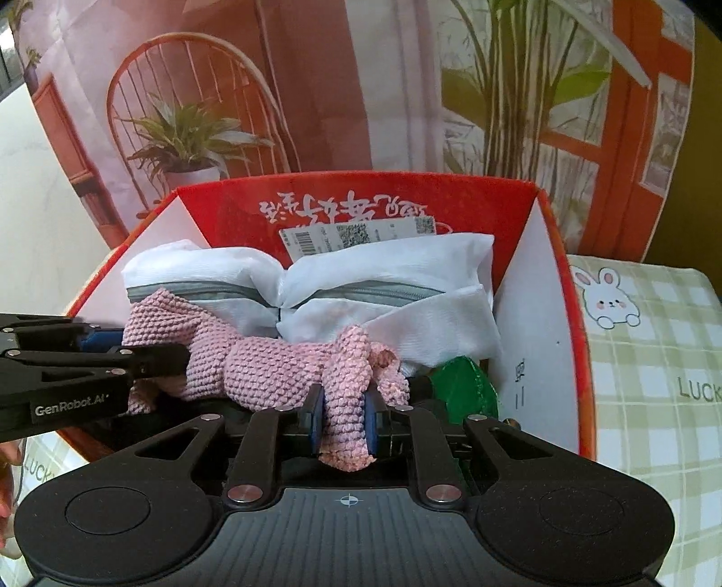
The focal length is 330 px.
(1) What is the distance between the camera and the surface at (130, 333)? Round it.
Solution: about 18 cm
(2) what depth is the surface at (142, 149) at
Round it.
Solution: about 50 cm
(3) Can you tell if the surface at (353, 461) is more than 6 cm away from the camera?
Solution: yes
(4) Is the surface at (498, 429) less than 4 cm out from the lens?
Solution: no
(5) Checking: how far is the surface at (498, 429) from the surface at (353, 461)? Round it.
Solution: about 6 cm
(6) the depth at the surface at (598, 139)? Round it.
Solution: about 25 cm
